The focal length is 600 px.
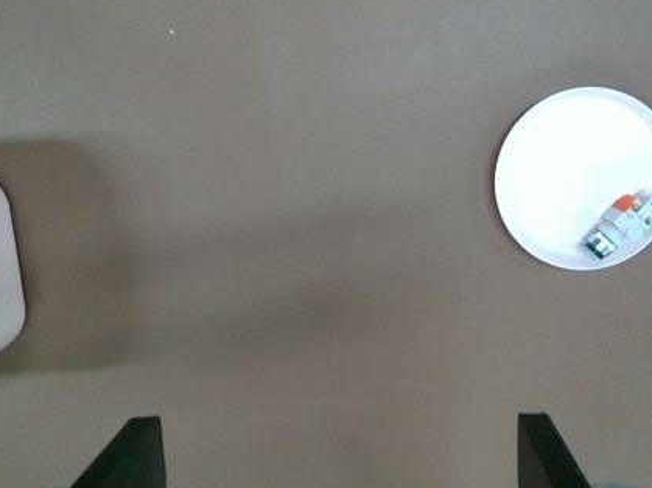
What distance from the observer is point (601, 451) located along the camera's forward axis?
65.6 cm

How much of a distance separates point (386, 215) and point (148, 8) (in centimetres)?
31.8

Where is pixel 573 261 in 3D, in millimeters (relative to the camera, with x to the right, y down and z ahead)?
(255, 19, 602)

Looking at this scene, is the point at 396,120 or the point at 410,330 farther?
the point at 410,330

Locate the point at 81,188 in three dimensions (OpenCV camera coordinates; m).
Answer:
(-0.255, -0.059, 0.654)

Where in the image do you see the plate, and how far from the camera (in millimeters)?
[564, 165], 591 millimeters

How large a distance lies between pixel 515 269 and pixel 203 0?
0.422m

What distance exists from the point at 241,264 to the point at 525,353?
1.045 ft

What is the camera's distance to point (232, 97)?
24.27 inches

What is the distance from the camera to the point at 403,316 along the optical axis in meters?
0.646

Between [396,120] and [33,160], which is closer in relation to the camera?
[396,120]

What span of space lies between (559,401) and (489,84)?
1.154 ft

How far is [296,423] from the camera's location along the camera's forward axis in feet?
2.251

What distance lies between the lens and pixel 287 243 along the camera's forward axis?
2.109ft

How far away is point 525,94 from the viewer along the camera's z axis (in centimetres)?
58.5

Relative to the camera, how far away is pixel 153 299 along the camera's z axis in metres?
0.672

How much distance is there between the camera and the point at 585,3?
0.560 metres

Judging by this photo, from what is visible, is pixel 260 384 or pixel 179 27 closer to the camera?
pixel 179 27
